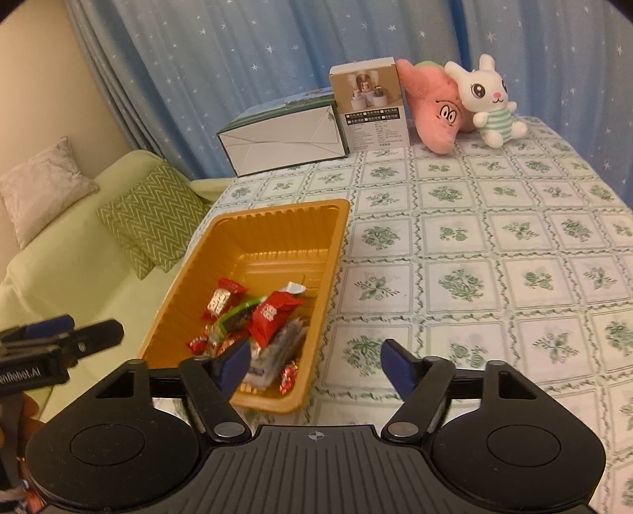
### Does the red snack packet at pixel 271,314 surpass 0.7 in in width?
yes

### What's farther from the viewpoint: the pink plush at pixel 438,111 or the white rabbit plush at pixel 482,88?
pink plush

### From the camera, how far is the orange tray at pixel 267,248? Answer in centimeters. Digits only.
44.4

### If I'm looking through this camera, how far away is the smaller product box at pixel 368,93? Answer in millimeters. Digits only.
495

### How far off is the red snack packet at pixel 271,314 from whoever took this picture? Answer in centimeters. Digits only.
30.4

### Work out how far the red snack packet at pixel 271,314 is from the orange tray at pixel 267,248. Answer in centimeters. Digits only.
16.4

